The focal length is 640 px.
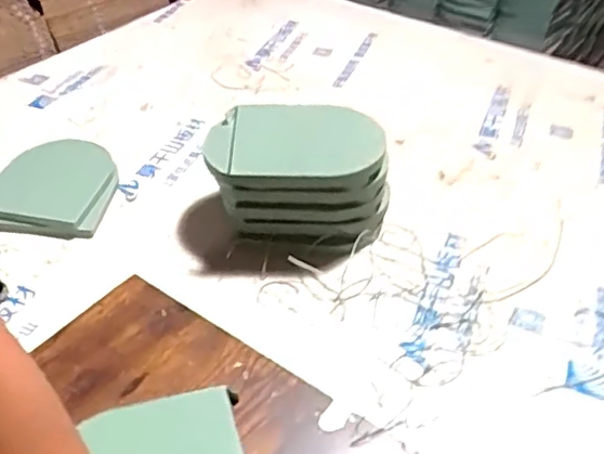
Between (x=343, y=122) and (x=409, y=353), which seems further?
(x=343, y=122)

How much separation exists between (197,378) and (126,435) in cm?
8.9

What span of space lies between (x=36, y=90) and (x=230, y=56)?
1.105ft

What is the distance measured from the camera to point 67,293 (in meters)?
0.732

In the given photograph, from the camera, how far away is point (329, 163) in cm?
68.6

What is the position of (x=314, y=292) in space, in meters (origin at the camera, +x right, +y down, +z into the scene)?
(0.013, 0.073, 0.715)

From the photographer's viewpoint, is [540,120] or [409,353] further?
[540,120]

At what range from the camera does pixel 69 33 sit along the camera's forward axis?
1547 mm

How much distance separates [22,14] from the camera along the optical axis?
143.1cm

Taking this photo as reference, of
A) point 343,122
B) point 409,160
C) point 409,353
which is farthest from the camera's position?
point 409,160

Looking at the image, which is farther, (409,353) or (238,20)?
(238,20)

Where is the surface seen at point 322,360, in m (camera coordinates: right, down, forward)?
(0.019, 0.133, 0.639)

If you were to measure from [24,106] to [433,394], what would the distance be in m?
0.768

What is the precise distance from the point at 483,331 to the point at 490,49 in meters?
0.612

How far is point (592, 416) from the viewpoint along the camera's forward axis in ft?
1.977

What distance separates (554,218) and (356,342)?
31.5 centimetres

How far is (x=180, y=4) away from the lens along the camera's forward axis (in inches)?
49.12

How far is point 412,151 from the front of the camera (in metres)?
0.929

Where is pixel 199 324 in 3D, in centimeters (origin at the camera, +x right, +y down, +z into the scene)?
(-10.9, 10.4, 67.1)

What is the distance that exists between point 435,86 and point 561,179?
265 mm

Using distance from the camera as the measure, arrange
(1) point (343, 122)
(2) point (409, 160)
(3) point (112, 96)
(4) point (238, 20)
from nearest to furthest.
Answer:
(1) point (343, 122)
(2) point (409, 160)
(3) point (112, 96)
(4) point (238, 20)

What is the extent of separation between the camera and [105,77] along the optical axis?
1.062 meters

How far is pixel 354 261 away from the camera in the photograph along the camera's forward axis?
0.745 meters
